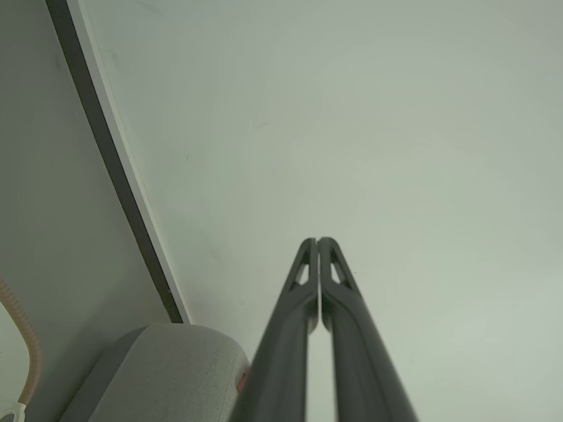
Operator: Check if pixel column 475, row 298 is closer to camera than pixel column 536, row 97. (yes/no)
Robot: No.
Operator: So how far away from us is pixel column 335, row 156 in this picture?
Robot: 632 millimeters.
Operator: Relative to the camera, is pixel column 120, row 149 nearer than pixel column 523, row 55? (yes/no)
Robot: No.
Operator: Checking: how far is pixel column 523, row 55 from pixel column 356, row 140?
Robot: 343 millimeters.
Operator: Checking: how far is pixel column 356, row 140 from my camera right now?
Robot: 609 millimeters.
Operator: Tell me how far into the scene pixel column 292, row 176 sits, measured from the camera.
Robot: 668 millimeters.
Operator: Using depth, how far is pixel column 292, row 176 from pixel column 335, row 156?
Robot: 108 millimeters.
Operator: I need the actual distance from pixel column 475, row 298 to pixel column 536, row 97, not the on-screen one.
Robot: 569 millimeters.
